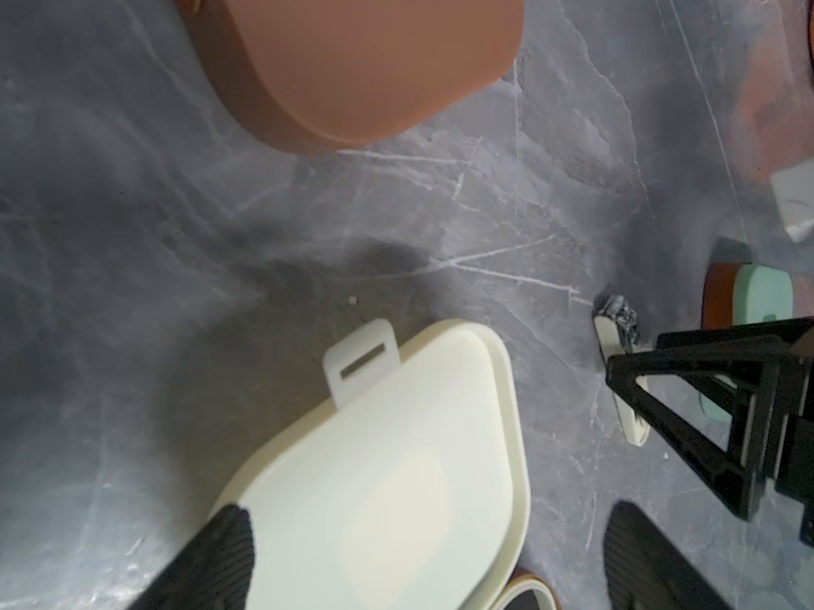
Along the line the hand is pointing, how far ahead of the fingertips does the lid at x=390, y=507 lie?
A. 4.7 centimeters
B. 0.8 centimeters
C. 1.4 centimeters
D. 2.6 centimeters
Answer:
A. 4.7 centimeters
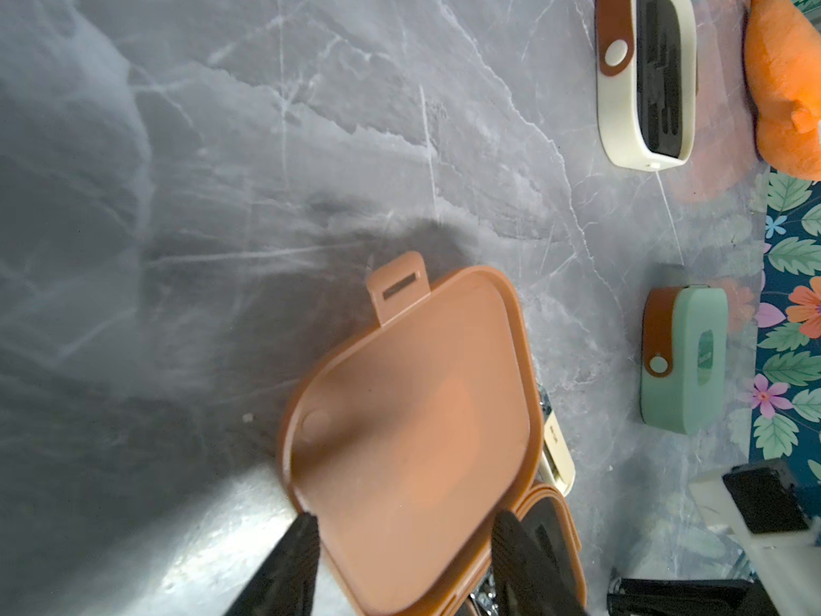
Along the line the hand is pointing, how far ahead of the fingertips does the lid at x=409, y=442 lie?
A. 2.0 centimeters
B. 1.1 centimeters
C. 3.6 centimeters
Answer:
C. 3.6 centimeters
